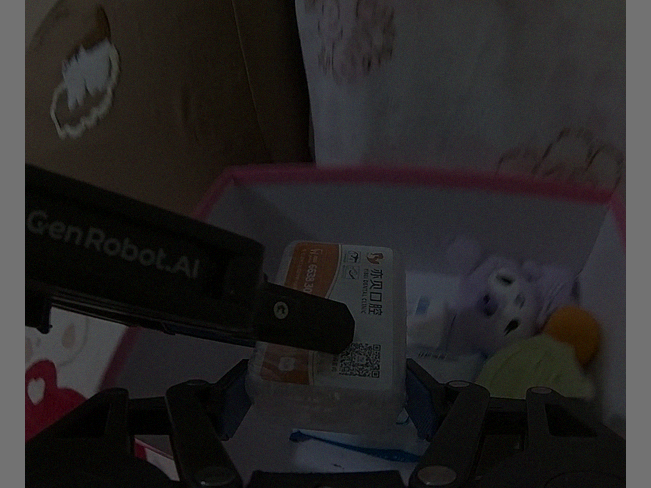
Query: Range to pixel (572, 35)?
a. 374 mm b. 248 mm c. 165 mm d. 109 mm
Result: c
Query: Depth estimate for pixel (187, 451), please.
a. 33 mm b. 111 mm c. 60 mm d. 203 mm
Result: c
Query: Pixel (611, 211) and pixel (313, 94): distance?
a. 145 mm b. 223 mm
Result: b
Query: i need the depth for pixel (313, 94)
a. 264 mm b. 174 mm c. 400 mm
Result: a
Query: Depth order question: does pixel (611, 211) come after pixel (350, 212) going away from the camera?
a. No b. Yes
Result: a
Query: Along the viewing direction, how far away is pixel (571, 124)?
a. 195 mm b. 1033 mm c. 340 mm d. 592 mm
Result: a
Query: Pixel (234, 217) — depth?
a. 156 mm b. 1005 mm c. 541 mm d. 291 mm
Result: d
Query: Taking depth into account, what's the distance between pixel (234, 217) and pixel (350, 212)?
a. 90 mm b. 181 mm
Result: a
